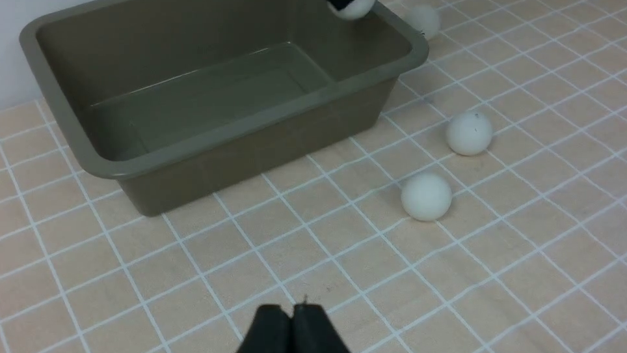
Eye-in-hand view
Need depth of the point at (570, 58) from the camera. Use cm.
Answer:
About 70.0 cm.
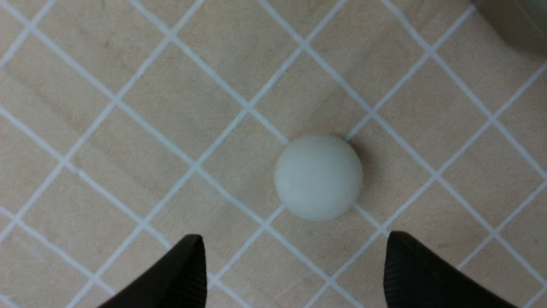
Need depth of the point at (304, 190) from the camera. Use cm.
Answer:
About 16.2 cm.
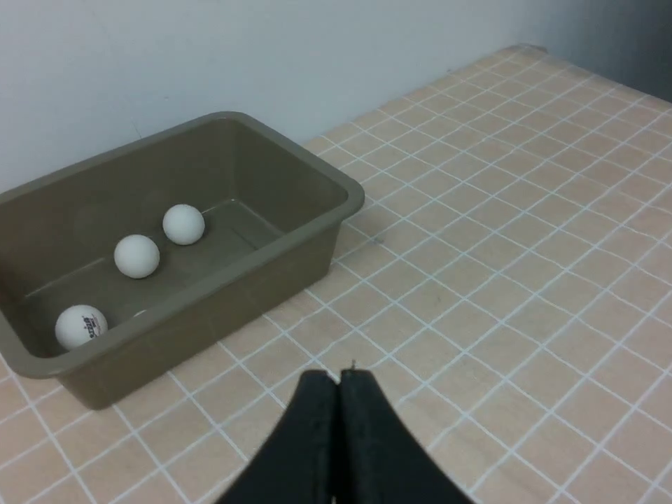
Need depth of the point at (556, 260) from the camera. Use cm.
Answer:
About 62.3 cm.
